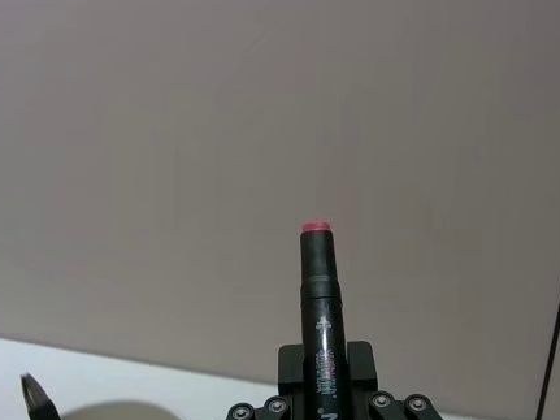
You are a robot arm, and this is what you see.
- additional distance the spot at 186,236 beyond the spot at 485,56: 108 mm.
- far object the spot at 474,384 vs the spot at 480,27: The spot at 474,384.
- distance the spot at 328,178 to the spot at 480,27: 149 mm.
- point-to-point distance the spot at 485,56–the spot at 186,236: 272 mm.
